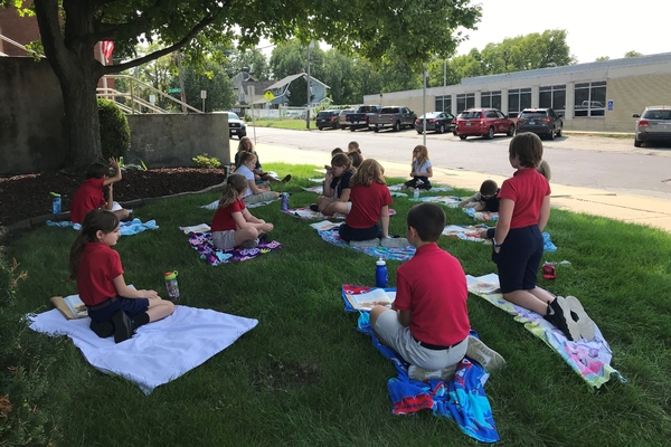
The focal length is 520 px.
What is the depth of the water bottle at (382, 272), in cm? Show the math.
Edge pixels: (381, 257), (381, 287)
Real span ~ 30.0 cm
Span in pixels = 287 - 257 = 30 px
Depth = focal length * real span / span in pixels = 520 * 30.0 / 30 = 520.0 cm
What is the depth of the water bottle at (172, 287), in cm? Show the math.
Edge pixels: (170, 271), (174, 300)
Real span ~ 28.2 cm
Span in pixels = sqrt((174 - 170)**2 + (300 - 271)**2) = 29 px
Depth = focal length * real span / span in pixels = 520 * 28.2 / 29 = 505.7 cm
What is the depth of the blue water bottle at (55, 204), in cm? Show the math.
Edge pixels: (53, 192), (56, 214)
Real span ~ 36.9 cm
Span in pixels = sqrt((56 - 53)**2 + (214 - 192)**2) = 22 px
Depth = focal length * real span / span in pixels = 520 * 36.9 / 22 = 872.2 cm
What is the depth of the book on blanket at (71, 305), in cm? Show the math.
Edge pixels: (51, 298), (87, 316)
Real span ~ 37.7 cm
Span in pixels = sqrt((87 - 51)**2 + (316 - 298)**2) = 40 px
Depth = focal length * real span / span in pixels = 520 * 37.7 / 40 = 490.1 cm
